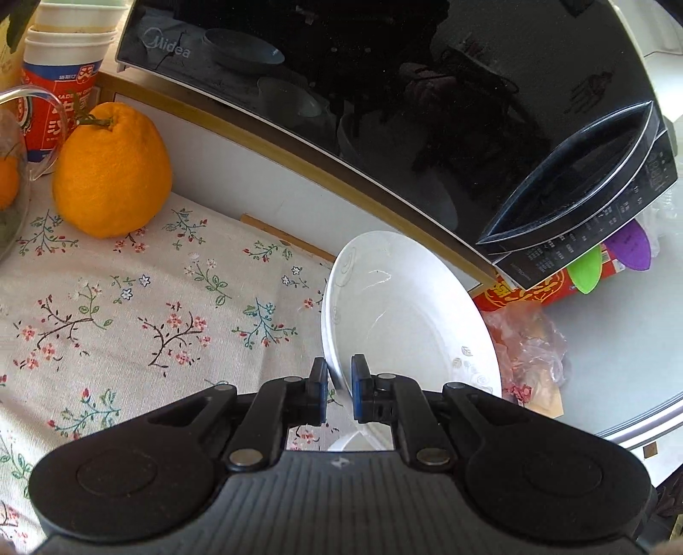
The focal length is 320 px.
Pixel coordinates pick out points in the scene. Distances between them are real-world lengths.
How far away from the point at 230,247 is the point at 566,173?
29.9 cm

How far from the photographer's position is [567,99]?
0.16 meters

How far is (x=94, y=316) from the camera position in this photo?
170 millimetres

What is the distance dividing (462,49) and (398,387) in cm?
19.5

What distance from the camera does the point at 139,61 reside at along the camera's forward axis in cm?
13.4

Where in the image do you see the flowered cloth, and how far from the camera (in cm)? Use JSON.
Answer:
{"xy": [128, 308], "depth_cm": 18.9}

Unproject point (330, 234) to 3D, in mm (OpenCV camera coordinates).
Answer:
(-8, -57, 315)

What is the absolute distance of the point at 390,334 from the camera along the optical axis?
0.20 metres

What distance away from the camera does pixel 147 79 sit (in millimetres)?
192

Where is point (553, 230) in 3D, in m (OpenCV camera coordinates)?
(0.168, -0.047, 0.204)

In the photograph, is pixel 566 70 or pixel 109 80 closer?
pixel 566 70

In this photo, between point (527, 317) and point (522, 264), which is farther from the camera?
point (527, 317)

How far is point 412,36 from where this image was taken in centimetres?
14.0

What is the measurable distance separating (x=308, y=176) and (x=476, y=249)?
165 millimetres

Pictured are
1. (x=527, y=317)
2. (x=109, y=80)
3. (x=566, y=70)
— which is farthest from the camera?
(x=527, y=317)

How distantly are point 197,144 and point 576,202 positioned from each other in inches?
12.11

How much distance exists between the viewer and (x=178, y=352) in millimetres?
198

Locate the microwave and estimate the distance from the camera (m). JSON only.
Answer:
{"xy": [427, 107], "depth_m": 0.180}

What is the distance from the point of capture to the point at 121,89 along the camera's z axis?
7.30 inches
